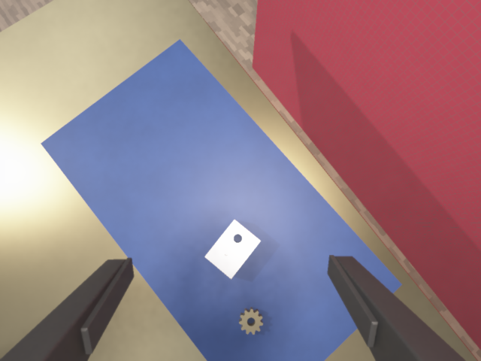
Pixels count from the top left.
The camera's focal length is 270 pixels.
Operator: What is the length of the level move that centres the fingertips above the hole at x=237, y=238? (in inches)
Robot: 0.2 inches.
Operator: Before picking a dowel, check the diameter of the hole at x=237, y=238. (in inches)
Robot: 0.5 inches.
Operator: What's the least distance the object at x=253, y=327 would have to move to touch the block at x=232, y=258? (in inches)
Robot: 2.0 inches.
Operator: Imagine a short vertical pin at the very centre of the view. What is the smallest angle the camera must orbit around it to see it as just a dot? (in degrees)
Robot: 9 degrees.
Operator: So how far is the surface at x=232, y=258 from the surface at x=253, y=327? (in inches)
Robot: 4.2 inches.
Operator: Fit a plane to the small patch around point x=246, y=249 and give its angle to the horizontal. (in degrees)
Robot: 0 degrees.
